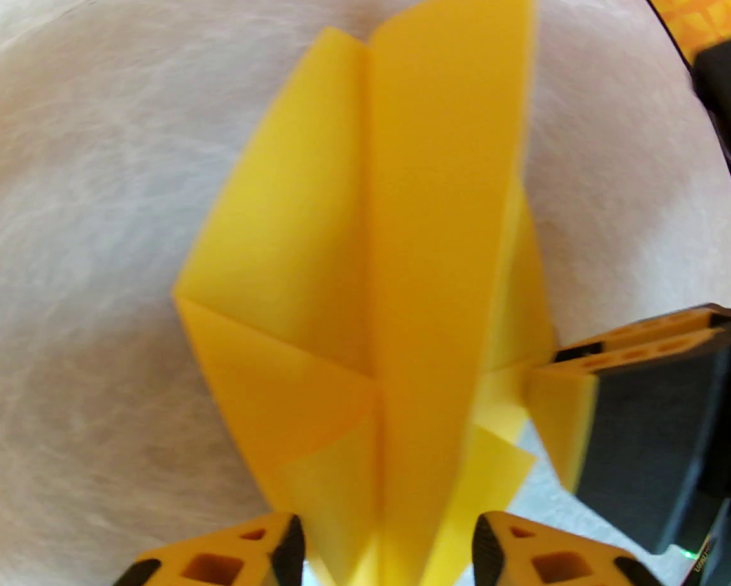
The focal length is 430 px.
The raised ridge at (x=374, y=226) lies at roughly 117 mm from the camera.
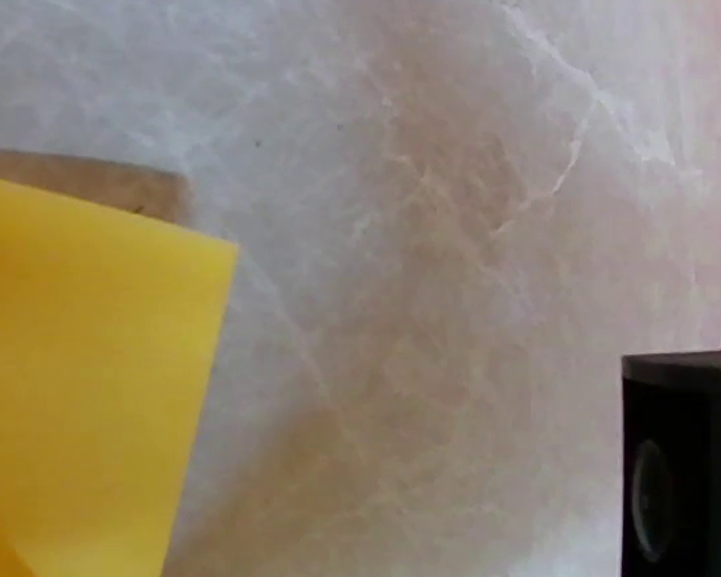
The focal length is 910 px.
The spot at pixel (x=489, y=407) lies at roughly 232 mm from the camera.
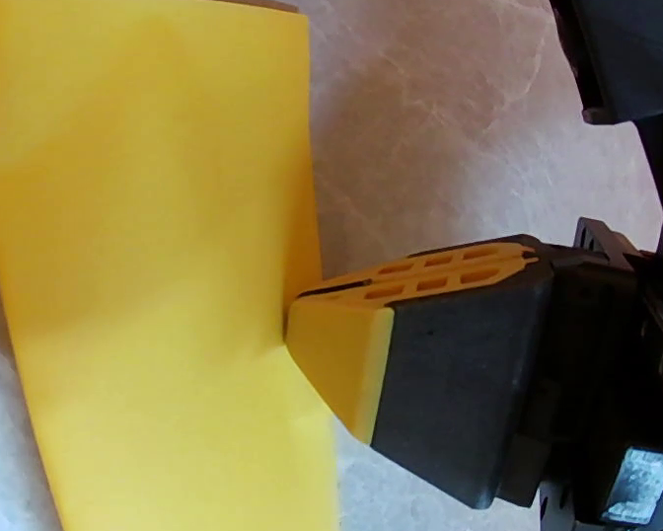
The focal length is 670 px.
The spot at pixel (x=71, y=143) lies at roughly 128 mm from the camera.
